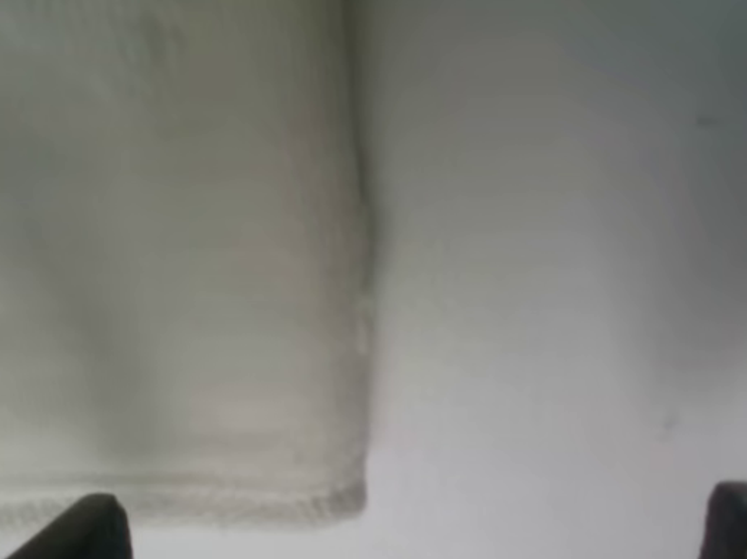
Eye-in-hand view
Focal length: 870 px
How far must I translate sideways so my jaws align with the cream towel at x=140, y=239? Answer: Maybe 1.6 inches to the left.
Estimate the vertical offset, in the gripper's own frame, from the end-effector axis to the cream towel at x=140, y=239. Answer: The cream towel at x=140, y=239 is 1.3 inches up.
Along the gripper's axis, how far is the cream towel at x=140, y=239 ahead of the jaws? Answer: That'd be 1.2 inches.
